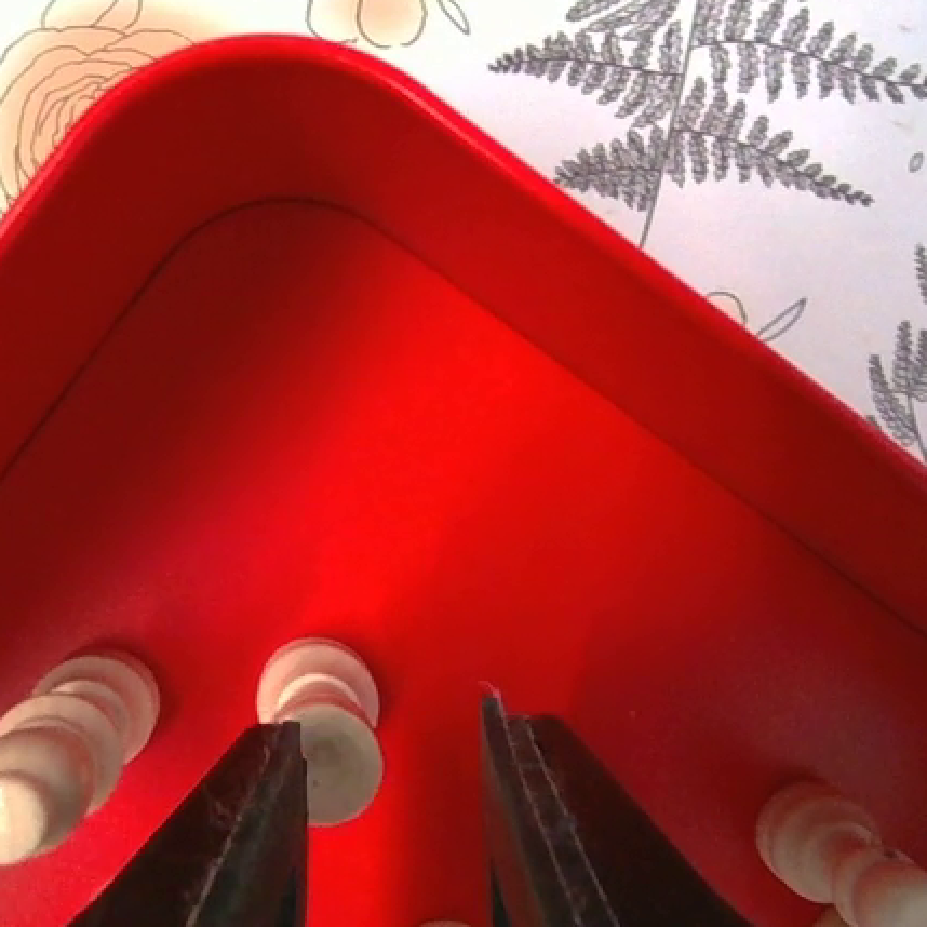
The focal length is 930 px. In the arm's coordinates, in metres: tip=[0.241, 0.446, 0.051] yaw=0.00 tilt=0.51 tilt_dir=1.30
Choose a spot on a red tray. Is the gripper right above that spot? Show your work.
Red tray: at (305, 392)
Spot straight below the gripper: (387, 714)
Offset right in the picture ~ -0.010 m
Offset up in the picture ~ 0.043 m
Picture right, in the arm's axes = (cos(yaw), sin(yaw)) = (cos(0.00), sin(0.00)) = (1.000, 0.000)
Picture up, in the arm's axes = (-sin(yaw), cos(yaw)) = (0.000, 1.000)
Move = offset right * picture right + offset up * picture up = -0.010 * (1.000, 0.000) + 0.043 * (0.000, 1.000) = (-0.010, 0.043) m
New position = tip + move = (0.241, 0.446) + (-0.010, 0.043) = (0.231, 0.489) m
Distance to move = sqrt((-0.010)**2 + 0.043**2) = 0.044 m
Lined up (within 0.02 m)? 0.044 >= 0.02, so no
